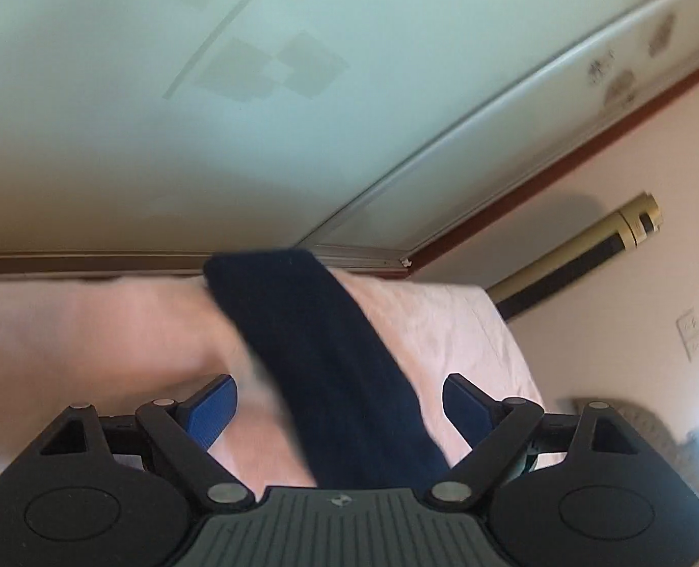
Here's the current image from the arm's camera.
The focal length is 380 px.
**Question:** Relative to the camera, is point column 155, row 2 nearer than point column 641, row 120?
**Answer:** yep

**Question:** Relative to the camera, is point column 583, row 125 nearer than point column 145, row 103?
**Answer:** nope

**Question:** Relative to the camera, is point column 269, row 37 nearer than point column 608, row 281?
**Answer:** yep

